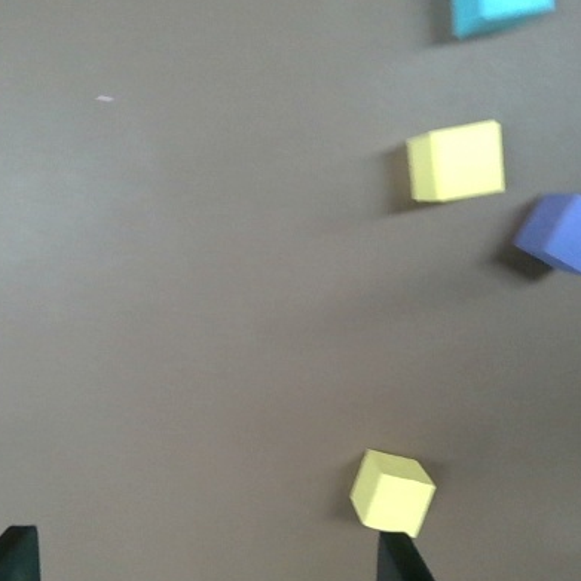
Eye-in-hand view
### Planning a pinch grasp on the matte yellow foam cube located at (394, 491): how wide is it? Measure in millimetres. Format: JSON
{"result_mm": 81}

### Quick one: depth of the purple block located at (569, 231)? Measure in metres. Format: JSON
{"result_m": 0.531}

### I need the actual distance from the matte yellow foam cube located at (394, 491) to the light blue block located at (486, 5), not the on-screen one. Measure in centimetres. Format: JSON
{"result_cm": 45.4}

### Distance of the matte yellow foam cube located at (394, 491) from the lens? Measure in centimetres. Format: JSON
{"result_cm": 58.9}

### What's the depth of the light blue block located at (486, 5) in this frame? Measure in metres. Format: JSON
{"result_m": 0.484}

